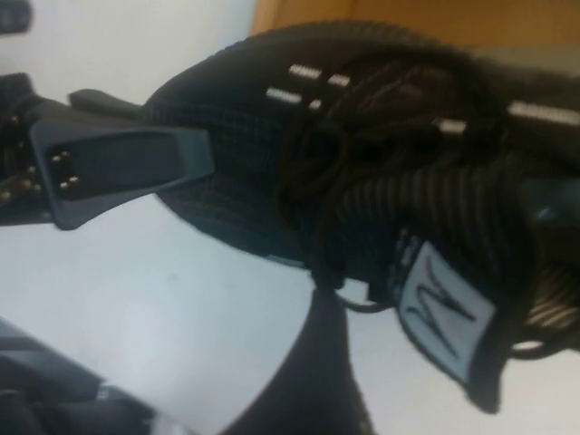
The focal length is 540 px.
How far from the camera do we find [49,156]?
22.9 cm

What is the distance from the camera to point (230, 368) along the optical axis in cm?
49.9

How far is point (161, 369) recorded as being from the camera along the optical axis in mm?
540

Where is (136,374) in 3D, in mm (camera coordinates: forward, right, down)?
(556, -148, 153)

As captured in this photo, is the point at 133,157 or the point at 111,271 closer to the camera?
the point at 133,157

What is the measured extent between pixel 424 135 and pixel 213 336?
384 mm

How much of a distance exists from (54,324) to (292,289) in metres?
0.318

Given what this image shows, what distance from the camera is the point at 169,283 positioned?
54.1 cm

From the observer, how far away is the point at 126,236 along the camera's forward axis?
1.900 ft

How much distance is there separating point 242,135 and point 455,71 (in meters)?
0.079

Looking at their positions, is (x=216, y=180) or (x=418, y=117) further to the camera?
(x=216, y=180)

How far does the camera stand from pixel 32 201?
23.0cm

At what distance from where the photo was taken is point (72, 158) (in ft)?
0.757

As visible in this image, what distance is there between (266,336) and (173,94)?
11.80 inches

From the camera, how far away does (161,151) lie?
0.748 feet

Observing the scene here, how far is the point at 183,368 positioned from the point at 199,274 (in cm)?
9.2

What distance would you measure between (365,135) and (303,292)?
0.303 meters

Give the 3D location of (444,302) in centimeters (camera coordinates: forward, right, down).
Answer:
(14.6, 4.3, 2.1)

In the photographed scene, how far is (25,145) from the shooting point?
0.735ft

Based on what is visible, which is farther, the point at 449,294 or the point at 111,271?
the point at 111,271

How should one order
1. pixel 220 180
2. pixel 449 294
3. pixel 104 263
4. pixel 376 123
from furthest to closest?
pixel 104 263 > pixel 220 180 > pixel 376 123 > pixel 449 294

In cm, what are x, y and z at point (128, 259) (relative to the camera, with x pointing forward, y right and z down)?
(57.6, -16.2, 3.8)

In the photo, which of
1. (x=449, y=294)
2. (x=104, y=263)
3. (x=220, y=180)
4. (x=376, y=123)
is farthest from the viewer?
(x=104, y=263)
